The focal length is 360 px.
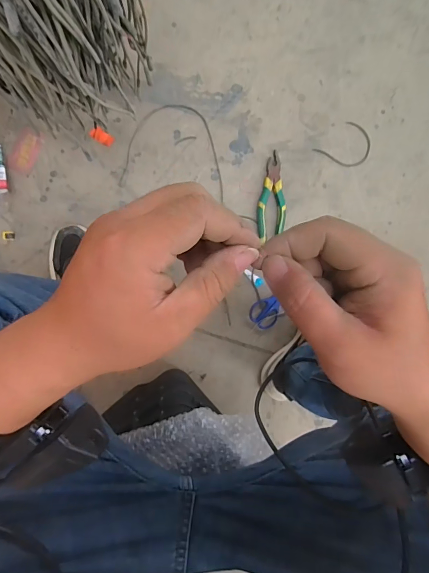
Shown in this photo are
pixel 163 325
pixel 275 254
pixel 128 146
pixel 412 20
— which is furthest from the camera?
pixel 412 20

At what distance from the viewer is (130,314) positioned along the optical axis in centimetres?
16.7

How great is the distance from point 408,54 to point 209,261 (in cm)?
91.4

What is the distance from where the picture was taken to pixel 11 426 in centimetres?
19.8

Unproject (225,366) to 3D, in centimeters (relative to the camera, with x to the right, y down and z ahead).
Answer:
(2.4, 17.1, 77.6)

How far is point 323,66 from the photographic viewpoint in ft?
2.576

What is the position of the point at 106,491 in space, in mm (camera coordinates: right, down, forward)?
(-101, 191, 336)

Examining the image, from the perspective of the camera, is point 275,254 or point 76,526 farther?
point 76,526

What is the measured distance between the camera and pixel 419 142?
0.827m

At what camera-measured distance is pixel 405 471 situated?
24.9 centimetres

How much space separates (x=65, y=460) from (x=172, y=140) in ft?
2.181

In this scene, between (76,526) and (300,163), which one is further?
(300,163)

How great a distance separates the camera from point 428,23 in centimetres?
81.0

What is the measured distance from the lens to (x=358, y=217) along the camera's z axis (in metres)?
0.799

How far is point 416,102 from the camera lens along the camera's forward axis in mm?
819

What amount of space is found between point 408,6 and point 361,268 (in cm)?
95.6

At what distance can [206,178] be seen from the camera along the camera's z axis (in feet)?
2.514

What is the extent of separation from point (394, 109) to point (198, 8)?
0.481 meters

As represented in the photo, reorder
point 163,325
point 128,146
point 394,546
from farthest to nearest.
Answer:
point 128,146 → point 394,546 → point 163,325

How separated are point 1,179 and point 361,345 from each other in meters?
0.725

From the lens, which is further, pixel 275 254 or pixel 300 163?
pixel 300 163

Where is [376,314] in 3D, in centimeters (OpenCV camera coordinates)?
(7.9, 1.4, 17.6)

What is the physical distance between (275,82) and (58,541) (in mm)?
843
